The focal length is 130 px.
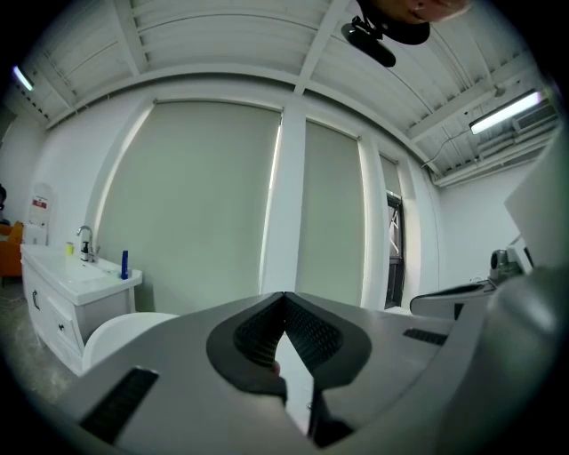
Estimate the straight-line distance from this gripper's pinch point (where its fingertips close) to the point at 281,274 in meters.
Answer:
0.753

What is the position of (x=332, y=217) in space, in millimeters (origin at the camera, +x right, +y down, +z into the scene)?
(422, -95, 1144)

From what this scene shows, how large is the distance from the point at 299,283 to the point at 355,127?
1796mm

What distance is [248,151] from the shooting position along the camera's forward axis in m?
1.029

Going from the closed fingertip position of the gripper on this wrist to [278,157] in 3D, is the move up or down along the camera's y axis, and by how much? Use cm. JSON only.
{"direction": "up", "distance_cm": 59.5}

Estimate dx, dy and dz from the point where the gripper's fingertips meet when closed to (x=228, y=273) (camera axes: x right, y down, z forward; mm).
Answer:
(-397, 261, 755)

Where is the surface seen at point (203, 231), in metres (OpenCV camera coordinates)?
(-0.569, 0.025, 0.859)

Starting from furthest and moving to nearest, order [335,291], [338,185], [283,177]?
[338,185] → [335,291] → [283,177]

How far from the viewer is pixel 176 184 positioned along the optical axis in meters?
0.841

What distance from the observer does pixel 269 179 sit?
1.041 meters

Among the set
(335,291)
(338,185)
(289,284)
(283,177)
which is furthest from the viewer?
(338,185)

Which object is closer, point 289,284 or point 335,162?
point 289,284

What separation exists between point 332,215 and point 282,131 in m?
0.861

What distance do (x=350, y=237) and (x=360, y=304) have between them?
0.677 metres

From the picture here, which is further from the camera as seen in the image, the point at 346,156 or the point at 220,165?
the point at 346,156

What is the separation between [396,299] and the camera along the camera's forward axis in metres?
1.383

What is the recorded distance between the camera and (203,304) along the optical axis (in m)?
0.782

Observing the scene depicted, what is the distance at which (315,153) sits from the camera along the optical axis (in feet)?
3.938

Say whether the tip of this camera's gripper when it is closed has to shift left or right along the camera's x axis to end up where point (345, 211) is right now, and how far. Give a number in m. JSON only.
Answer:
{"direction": "right", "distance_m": 0.568}

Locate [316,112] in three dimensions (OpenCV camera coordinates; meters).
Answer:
(0.344, -1.255, 1.169)

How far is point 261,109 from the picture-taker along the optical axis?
3.717ft

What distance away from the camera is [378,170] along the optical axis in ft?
3.874

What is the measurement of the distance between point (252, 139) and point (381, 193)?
1.325 metres

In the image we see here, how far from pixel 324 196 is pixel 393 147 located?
1424 millimetres

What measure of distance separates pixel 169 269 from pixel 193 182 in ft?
2.177

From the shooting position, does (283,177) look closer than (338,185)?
Yes

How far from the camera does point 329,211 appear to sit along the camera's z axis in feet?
3.756
